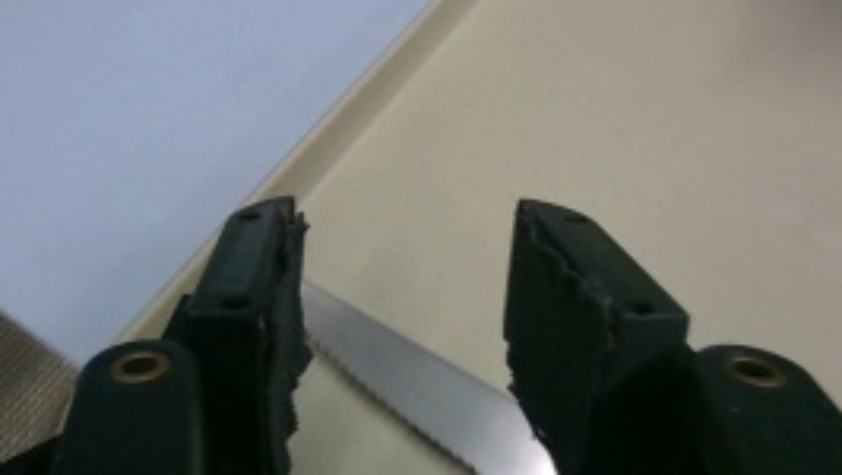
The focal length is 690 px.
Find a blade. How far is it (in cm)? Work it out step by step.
Position in the image: (451, 406)
Edges: (447, 450), (491, 388)
Apparent span = √((491 − 447)² + (450 − 388)²) = 76 px
Actual span ≈ 1.9 cm
Distance from the camera = focal length × actual span ÷ apparent span = 690 × 1.9 ÷ 76 = 17.2 cm
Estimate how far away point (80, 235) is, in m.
0.184
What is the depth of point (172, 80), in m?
0.214
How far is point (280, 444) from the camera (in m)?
0.086
